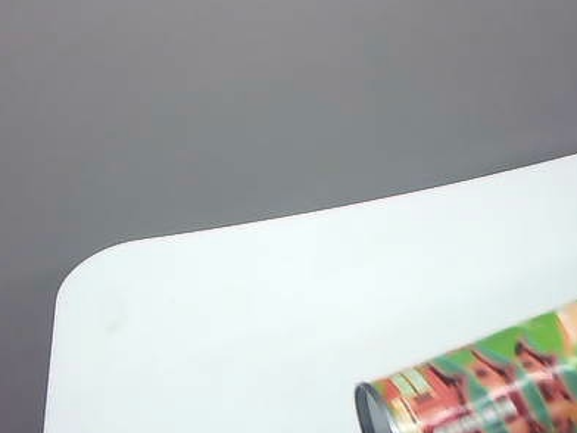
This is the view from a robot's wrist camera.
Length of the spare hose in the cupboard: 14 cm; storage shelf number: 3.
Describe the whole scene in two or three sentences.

A white surface with a rounded corner fills the lower part of the view, against a plain grey background. A can-like cylinder with a colourful red, green and orange wrapper lies on its side at the lower right, partly cut off by the edge of the photo.

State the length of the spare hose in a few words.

14 cm

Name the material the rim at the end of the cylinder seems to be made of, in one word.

Metal

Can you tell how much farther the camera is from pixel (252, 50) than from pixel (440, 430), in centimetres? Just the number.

52.0

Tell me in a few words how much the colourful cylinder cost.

Can't tell from the photo.

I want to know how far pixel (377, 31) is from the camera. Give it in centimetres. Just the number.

78.2

